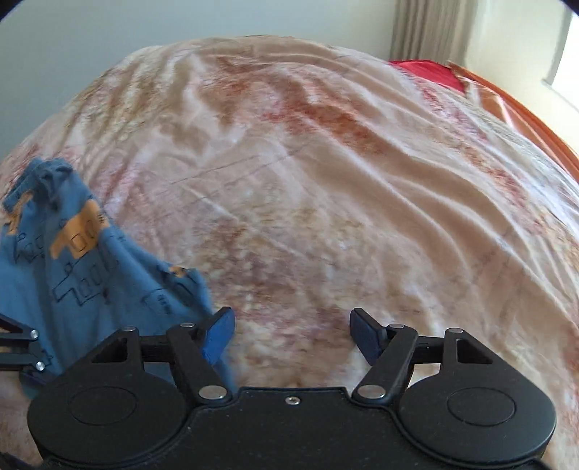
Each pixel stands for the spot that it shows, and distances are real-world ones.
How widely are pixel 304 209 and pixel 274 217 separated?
0.02 meters

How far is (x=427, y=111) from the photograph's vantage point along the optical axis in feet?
1.05

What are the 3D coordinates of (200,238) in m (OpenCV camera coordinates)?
(-0.069, -0.008, 0.194)

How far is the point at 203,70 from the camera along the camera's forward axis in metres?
0.33

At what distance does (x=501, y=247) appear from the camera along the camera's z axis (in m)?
0.17

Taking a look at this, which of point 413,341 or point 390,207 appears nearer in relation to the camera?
point 413,341

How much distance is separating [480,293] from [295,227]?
14.8 centimetres

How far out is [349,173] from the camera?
226 millimetres

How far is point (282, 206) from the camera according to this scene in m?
0.21

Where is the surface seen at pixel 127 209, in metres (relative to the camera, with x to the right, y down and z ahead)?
(-0.151, -0.037, 0.212)

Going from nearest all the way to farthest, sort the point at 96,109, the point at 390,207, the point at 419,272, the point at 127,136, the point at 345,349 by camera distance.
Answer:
the point at 345,349 → the point at 419,272 → the point at 390,207 → the point at 127,136 → the point at 96,109

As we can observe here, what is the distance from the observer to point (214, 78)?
320 millimetres

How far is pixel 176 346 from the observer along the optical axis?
74 millimetres

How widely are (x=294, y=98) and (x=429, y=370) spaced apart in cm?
30.7

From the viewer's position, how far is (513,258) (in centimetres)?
16.7

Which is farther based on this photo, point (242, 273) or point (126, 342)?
point (242, 273)

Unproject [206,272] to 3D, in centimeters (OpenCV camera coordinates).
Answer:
(-6.0, 1.6, 17.9)

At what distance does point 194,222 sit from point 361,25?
2198mm

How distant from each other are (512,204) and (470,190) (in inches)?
2.80

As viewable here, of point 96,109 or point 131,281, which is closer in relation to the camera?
point 131,281

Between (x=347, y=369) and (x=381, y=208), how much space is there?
0.13 m

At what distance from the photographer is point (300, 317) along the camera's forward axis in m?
0.16

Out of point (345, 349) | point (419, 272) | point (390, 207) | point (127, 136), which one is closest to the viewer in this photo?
point (345, 349)
